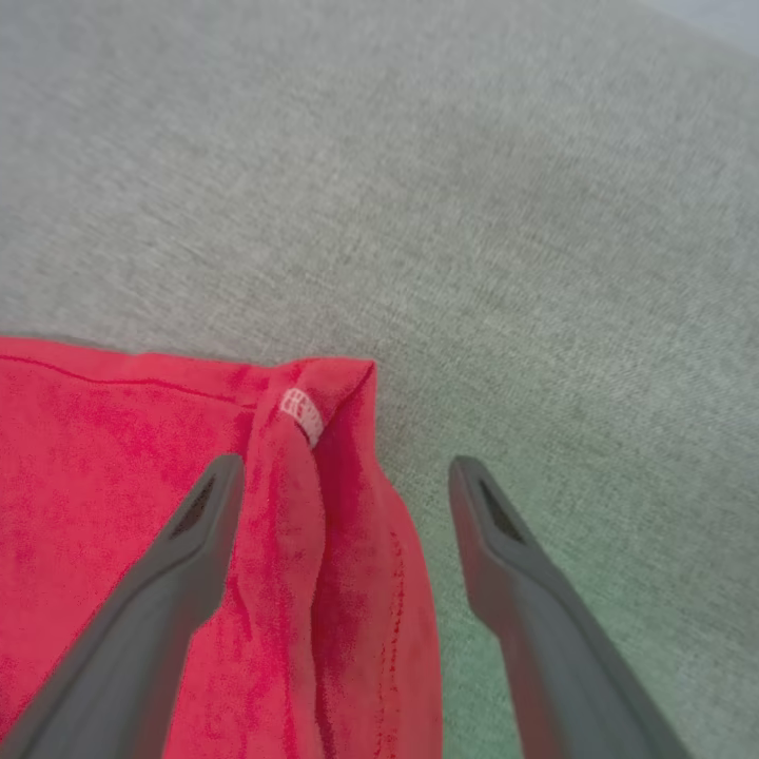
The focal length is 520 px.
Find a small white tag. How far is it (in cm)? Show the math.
Location: (303, 413)
Opposite edges: (285, 391), (320, 435)
Size in the image = √((320 - 285)² + (435 - 391)²) = 56 px
True size ≈ 1.4 cm
Distance from the camera = focal length × true size / size in the image = 520 × 1.4 / 56 = 13.0 cm
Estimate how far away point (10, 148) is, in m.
0.17
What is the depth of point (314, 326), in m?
0.16
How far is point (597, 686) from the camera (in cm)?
6.4
